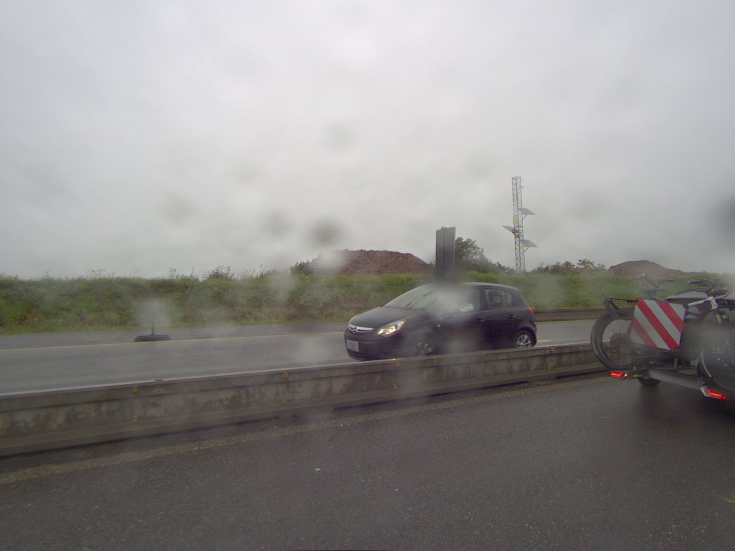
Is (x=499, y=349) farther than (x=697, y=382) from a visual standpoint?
Yes

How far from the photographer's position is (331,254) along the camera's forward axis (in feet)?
124

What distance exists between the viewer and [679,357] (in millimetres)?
4769

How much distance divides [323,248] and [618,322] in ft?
113

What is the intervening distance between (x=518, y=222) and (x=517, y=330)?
146 feet

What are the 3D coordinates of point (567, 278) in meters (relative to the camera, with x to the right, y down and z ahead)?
(2.29, 0.03, 5.34)

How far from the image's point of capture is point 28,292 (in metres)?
16.5

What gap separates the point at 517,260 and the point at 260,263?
101 ft

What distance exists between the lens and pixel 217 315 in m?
18.6

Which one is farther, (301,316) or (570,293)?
(301,316)

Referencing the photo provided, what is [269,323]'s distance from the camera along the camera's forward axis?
14.6 m

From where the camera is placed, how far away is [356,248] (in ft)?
132

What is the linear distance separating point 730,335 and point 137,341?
10.2 metres

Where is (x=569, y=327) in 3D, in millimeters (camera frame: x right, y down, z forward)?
(2314, 573, 5319)

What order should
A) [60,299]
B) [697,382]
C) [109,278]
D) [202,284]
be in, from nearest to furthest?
1. [697,382]
2. [60,299]
3. [109,278]
4. [202,284]

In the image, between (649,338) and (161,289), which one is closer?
(649,338)

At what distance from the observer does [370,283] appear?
24943mm

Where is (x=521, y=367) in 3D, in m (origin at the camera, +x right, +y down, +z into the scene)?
(2.34, 1.36, 7.04)

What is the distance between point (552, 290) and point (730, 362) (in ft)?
5.73

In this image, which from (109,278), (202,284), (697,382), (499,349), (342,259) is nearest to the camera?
(697,382)

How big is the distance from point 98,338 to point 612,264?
34.9ft

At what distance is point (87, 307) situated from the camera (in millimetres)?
16798

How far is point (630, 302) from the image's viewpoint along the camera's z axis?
201 inches
